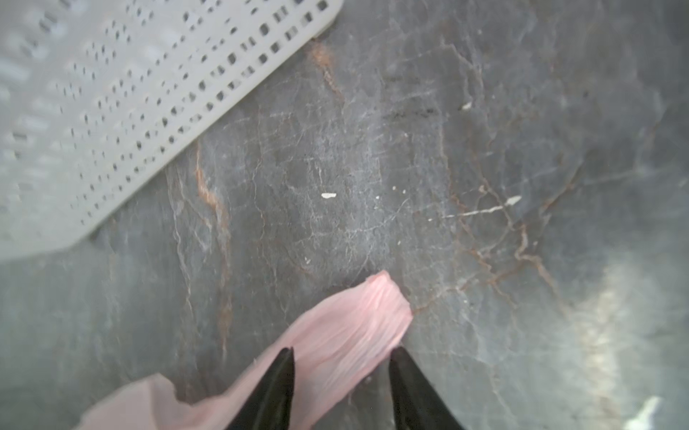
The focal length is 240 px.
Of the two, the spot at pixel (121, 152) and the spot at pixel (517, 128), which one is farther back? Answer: spot at pixel (121, 152)
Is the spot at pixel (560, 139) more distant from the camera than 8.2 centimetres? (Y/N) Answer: Y
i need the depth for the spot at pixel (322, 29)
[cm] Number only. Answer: 15.3
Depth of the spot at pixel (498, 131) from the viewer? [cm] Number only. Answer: 11.6
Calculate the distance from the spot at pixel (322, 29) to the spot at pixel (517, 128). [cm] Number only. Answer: 12.5
